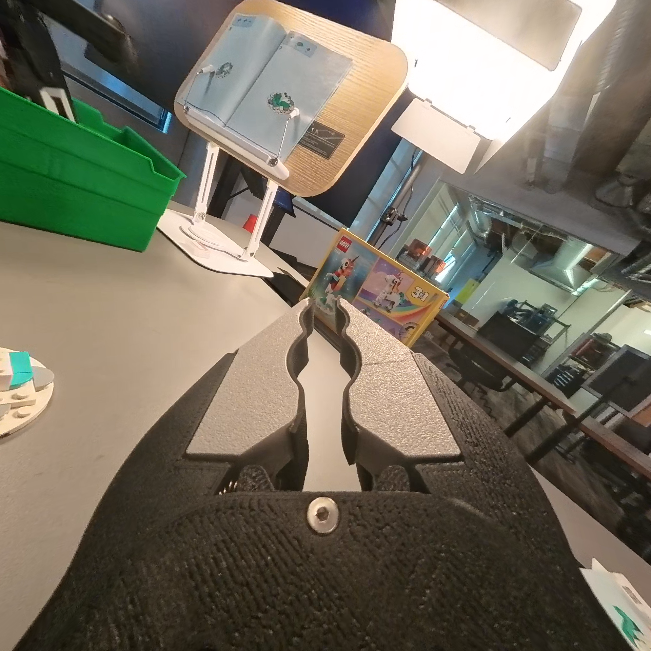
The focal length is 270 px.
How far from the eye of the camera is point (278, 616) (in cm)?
3.9

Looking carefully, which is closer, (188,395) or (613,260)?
(188,395)

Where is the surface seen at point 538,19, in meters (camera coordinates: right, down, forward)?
(0.229, -0.329, 0.293)

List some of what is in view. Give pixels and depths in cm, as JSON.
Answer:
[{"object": "grey table", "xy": [105, 334], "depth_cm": 19.2}, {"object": "open instruction booklet", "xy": [264, 91], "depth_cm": 40.7}, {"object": "wooden stand", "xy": [366, 116], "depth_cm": 36.5}, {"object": "partly built model", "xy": [17, 387], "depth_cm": 13.0}]

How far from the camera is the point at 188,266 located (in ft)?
1.18

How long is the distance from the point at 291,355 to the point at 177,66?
1494 mm

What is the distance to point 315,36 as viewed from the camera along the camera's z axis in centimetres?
39.6

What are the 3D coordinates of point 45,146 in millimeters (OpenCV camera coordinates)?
(-221, -141, 215)

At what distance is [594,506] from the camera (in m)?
2.35

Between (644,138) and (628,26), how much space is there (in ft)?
3.69

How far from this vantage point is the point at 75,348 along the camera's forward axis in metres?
0.17

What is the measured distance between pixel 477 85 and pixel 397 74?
14.2cm

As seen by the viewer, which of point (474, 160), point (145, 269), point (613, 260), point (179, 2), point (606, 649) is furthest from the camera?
point (613, 260)

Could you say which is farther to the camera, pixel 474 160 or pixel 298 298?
pixel 474 160

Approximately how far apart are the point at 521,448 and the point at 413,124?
2926 millimetres

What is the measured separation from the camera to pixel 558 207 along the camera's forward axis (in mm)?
3862

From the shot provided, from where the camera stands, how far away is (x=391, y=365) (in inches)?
3.58

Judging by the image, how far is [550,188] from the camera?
3.80 m
